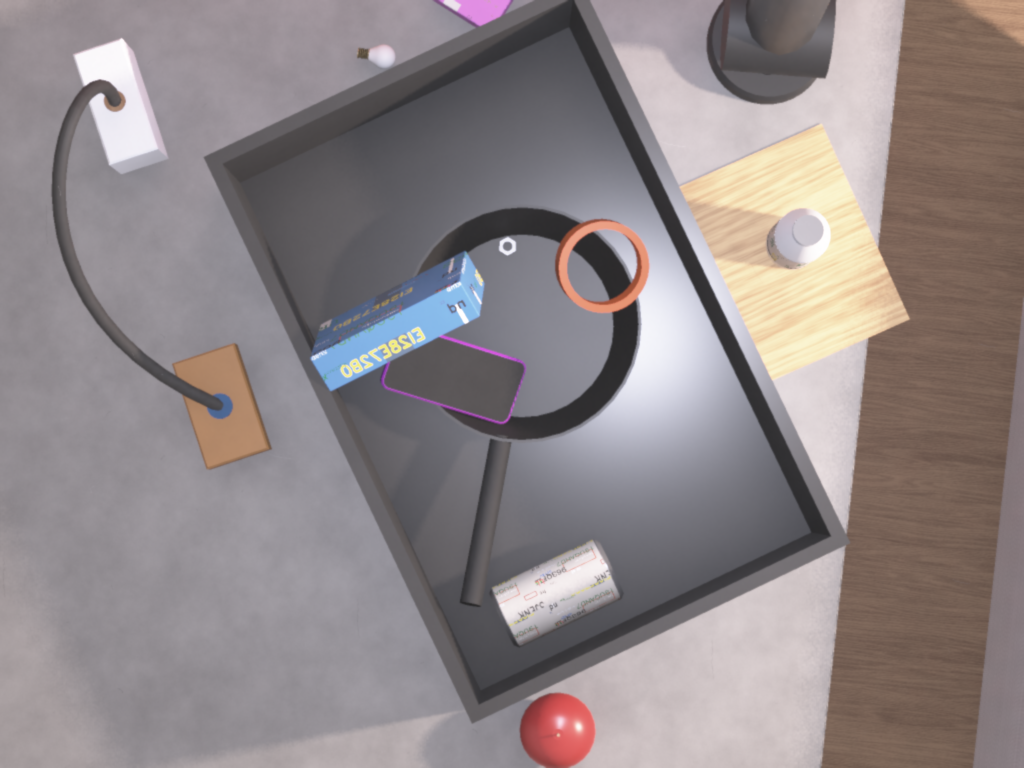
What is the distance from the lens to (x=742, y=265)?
267.9 centimetres

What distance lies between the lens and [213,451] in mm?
2637

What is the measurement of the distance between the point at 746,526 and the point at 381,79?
58.9 centimetres

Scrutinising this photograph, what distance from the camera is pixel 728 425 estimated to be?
2.673 metres

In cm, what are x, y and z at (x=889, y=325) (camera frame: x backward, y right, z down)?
(-267.7, 38.5, -6.0)

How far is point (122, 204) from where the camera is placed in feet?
8.802

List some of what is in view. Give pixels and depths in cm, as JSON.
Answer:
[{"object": "phone", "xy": [458, 378], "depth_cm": 262.4}, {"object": "box", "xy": [398, 321], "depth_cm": 247.8}]

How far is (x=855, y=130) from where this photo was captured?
8.813 ft

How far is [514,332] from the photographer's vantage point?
267.2 cm

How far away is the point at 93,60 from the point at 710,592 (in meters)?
0.804

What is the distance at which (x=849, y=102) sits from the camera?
268.7 centimetres

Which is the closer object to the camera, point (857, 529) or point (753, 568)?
point (753, 568)

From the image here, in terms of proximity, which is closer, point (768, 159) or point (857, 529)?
point (768, 159)

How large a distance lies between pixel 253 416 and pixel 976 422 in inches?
47.30

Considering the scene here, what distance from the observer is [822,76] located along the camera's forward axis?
8.434ft

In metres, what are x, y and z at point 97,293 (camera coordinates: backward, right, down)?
(-2.680, -0.424, -0.093)

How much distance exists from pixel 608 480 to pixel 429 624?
0.916 ft
